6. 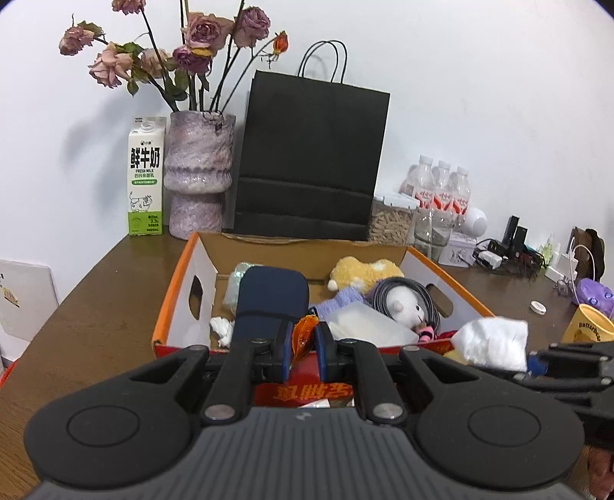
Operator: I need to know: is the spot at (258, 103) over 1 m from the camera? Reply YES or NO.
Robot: NO
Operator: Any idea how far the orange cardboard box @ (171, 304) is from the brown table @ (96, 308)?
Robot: I'd say 0.168 m.
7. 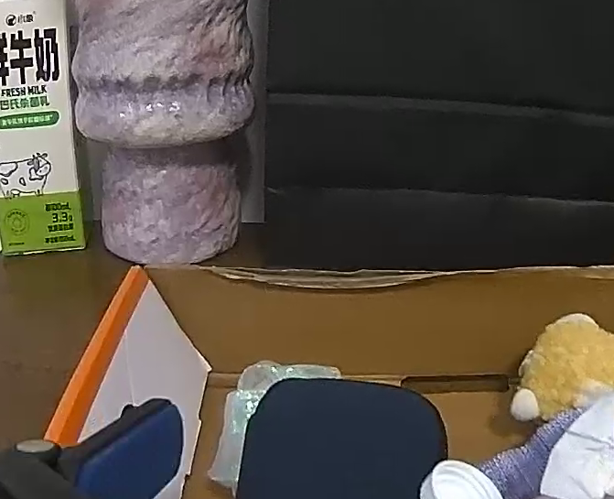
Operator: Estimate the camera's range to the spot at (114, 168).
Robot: About 0.481 m from the camera.
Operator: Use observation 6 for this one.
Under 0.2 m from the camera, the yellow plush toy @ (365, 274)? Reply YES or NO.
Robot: NO
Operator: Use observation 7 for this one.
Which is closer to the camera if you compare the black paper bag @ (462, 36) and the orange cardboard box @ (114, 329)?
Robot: It's the orange cardboard box.
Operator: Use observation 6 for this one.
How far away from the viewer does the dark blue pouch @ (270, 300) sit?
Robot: The dark blue pouch @ (270, 300) sits about 0.273 m away.
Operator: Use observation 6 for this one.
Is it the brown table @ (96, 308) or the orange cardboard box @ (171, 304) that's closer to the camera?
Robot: The orange cardboard box is closer to the camera.
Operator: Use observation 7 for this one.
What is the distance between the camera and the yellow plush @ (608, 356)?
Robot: Roughly 0.289 m.
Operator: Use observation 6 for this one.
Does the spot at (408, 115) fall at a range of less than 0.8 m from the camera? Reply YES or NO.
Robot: YES
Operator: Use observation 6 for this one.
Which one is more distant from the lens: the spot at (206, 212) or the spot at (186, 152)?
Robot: The farther one is the spot at (206, 212).
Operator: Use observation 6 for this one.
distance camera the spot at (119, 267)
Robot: Roughly 0.381 m from the viewpoint.
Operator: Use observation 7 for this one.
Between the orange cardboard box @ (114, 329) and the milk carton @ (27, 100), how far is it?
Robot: They're about 0.270 m apart.
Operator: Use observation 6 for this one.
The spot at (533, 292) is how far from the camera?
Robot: Maybe 0.531 m.
